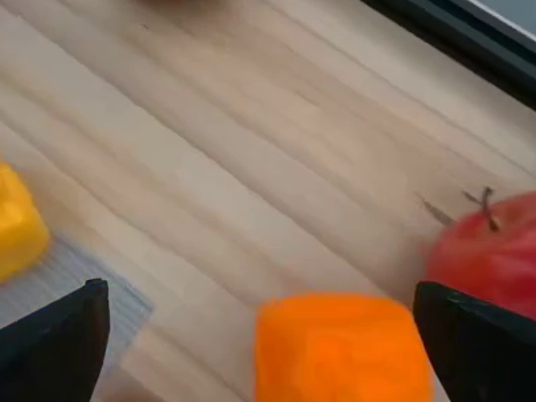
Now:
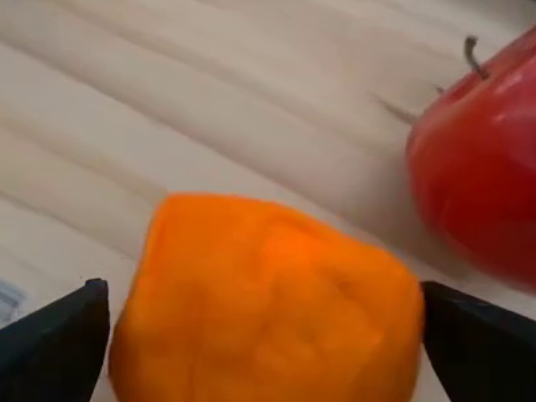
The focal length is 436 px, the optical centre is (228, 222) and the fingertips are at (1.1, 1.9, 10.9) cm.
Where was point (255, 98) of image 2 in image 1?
[327, 184]
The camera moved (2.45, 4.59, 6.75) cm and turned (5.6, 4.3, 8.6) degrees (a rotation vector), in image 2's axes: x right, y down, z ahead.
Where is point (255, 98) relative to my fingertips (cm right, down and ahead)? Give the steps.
Match in image 1: (327, 184)
Lens distortion: small
Corrected for the turn = (327, 184) rotated by (-5.6, -4.3, -8.6) degrees = (289, 215)
Disparity in y = 215 − 98 = 117 px
Pixels from centre = 215 − 222 = -7 px
Depth = (focal length × move down − pixels from centre × move ahead) ÷ disparity = (436 × 4.59 − (-7) × 6.75) ÷ 117 = (2001.24 − (-47.25)) ÷ 117 = 2048.49 ÷ 117 = 17.5 cm
Right of the camera = (x − centre x) × depth ÷ focal length = (255 − 228) × 17.5 ÷ 436 = 1.1 cm
Down from the camera = (y − centre y) × depth ÷ focal length = (98 − 222) × 17.5 ÷ 436 = -5.0 cm
From the fingertips = (right, down, depth) − fingertips = (1.1, -5.0, 17.5) − (1.1, 1.9, 10.9) = (0.0, -6.9, 6.6) cm
Between the fingers? no
